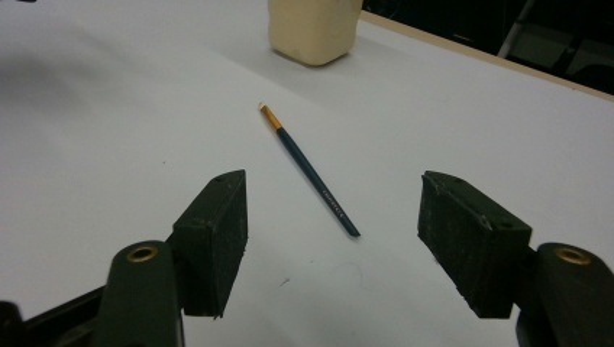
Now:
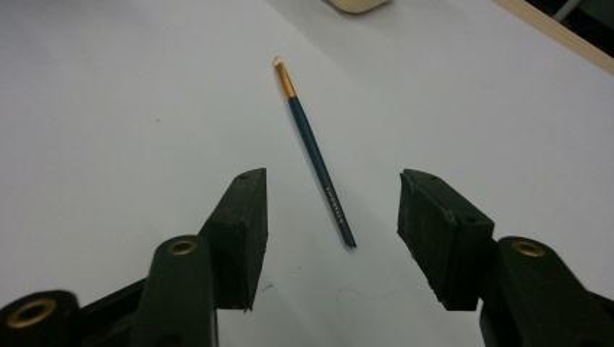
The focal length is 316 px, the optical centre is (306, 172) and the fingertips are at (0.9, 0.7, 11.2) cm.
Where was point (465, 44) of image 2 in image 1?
[420, 75]
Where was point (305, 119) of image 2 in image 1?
[294, 143]
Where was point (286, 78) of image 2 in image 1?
[271, 116]
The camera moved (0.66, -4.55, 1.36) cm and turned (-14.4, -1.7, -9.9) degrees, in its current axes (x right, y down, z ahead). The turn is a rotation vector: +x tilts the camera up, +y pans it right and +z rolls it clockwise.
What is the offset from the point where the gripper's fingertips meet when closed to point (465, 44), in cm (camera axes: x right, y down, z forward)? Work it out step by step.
In image 1: (420, 75)
Lens distortion: small
With the camera's turn undone = (420, 75) rotated by (14.4, 1.7, 9.9) degrees = (469, 3)
Shift in y = 3 - 44 = -41 px
Pixels from centre = 3 - 172 = -169 px
Depth = (focal length × move down - pixels from centre × move ahead) / shift = (316 × (-4.55) - (-169) × 1.36) / (-41) = (-1437.8 - (-229.84)) / (-41) = -1207.96 / (-41) = 29.5 cm
Right of the camera ≈ 15.0 cm
Down from the camera ≈ -12.2 cm
Offset = (right, down, depth) - fingertips = (15.0, -12.2, 29.5) - (0.9, 0.7, 11.2) = (14.1, -12.9, 18.3) cm
If I closed now, would that point be between the fingertips? no
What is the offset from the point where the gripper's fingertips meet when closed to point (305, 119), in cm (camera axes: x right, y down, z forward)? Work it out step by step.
In image 1: (294, 143)
Lens distortion: small
With the camera's turn undone = (294, 143) rotated by (14.4, 1.7, 9.9) degrees = (316, 59)
Shift in y = 59 - 119 = -60 px
Pixels from centre = 59 - 172 = -113 px
Depth = (focal length × move down - pixels from centre × move ahead) / shift = (316 × (-4.55) - (-113) × 1.36) / (-60) = (-1437.8 - (-153.68)) / (-60) = -1284.12 / (-60) = 21.4 cm
Right of the camera = (x - centre x) × depth / focal length = (305 - 306) × 21.4 / 316 = -0.1 cm
Down from the camera = (y - centre y) × depth / focal length = (119 - 172) × 21.4 / 316 = -3.6 cm
Offset = (right, down, depth) - fingertips = (-0.1, -3.6, 21.4) - (0.9, 0.7, 11.2) = (-1.0, -4.3, 10.2) cm
If I closed now, would that point be between the fingertips? no
